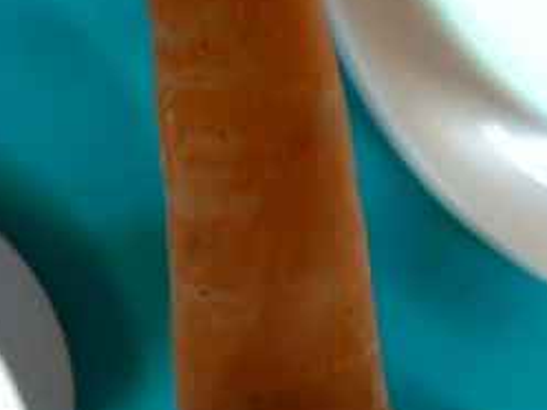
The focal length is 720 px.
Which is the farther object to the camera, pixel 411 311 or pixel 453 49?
pixel 411 311

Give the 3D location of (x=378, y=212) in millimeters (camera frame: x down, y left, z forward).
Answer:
(2, -23, 154)

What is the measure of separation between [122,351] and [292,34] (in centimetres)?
10.0

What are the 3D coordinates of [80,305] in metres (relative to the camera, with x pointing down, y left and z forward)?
(0.023, 0.044, 0.164)

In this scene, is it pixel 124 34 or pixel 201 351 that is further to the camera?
pixel 124 34

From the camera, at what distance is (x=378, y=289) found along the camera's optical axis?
6.17 inches

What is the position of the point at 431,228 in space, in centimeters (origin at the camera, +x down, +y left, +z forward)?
(0.5, -3.4, 15.3)

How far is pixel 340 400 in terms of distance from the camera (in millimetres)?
81

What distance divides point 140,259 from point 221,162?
7.9 cm

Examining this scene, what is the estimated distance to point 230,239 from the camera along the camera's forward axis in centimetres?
8.4

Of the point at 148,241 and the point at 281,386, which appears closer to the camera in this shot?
the point at 281,386

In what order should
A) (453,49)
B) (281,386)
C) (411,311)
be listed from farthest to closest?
(411,311), (453,49), (281,386)

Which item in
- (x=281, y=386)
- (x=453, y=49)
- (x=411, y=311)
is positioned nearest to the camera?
(x=281, y=386)

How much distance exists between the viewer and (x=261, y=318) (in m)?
0.082

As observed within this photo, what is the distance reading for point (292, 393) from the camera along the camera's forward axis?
8.0cm

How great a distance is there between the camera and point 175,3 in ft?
0.304

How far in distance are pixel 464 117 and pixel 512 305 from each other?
4.6 centimetres

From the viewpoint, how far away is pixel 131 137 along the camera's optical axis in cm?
15.5

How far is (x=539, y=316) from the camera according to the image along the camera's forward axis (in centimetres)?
15.4

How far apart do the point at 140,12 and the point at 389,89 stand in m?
0.055

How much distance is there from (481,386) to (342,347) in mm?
89

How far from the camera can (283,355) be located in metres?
0.081
